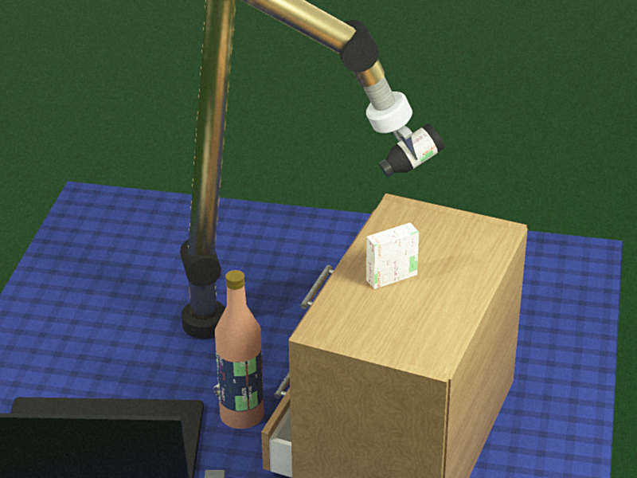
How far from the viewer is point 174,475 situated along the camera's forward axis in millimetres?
2359

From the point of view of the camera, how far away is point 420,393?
2164mm

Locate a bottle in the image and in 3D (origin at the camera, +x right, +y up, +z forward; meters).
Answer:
(422, 148), at (0.184, 0.160, 2.622)

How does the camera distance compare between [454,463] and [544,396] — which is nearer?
[454,463]

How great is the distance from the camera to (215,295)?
2.710 m

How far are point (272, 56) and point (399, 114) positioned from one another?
95.93 inches

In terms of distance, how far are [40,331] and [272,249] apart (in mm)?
493

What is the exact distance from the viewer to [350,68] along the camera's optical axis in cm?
248.8

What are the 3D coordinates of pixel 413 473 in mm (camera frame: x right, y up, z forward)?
(145, -358, 2264)

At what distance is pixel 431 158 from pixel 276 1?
2099mm

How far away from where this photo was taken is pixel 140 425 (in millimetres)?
2266

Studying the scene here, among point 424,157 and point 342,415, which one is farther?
point 424,157

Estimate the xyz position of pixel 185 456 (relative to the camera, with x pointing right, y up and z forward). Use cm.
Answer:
(-20.9, -34.1, 232.2)

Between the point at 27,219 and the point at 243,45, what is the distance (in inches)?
45.63

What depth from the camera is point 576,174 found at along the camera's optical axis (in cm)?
436.5

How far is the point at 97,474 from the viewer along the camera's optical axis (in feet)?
7.757

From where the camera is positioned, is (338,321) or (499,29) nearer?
(338,321)

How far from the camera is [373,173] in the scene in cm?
437.6
